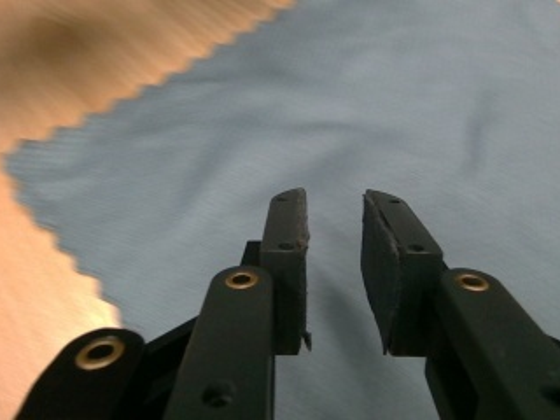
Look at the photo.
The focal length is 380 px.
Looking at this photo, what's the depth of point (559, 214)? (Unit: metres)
0.130
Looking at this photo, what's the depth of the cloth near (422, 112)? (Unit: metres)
0.160
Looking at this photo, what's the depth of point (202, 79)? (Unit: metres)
0.184
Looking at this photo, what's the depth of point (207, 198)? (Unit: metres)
0.150
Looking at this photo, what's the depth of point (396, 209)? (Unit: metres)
0.088
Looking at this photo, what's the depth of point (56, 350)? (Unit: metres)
0.128
